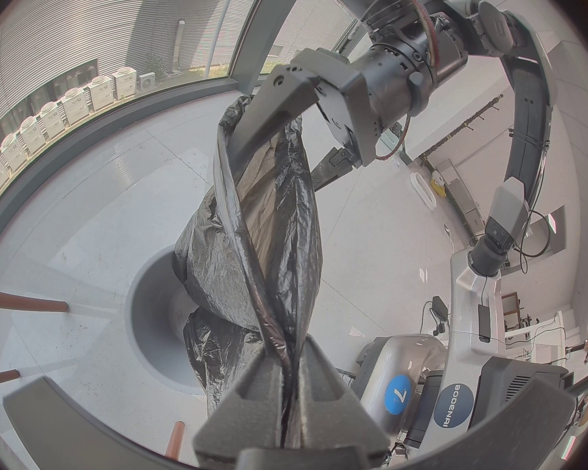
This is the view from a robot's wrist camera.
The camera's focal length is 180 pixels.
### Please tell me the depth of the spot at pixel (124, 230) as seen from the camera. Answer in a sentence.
Measured from the camera, the spot at pixel (124, 230) is 15.2 inches away.

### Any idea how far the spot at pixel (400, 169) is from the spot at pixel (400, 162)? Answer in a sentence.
The direct distance between the spot at pixel (400, 169) and the spot at pixel (400, 162) works out to 8.7 inches.

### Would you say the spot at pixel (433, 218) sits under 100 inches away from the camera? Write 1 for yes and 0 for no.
1

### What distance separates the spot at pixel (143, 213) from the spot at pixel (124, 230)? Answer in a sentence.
Measured in 3D, the distance from the spot at pixel (143, 213) to the spot at pixel (124, 230) is 3.1 inches.

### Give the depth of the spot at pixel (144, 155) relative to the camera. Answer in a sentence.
The distance between the lens and the spot at pixel (144, 155) is 19.6 inches.

